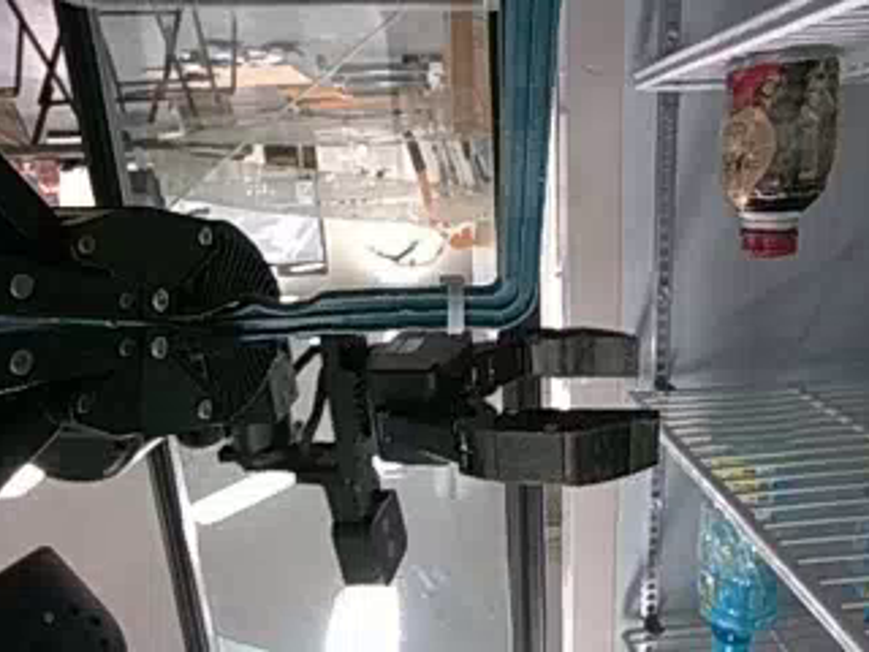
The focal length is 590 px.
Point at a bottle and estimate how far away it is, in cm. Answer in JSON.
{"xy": [780, 131], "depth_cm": 37.8}
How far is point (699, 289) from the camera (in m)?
0.57
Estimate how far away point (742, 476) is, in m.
0.46
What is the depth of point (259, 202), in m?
0.67
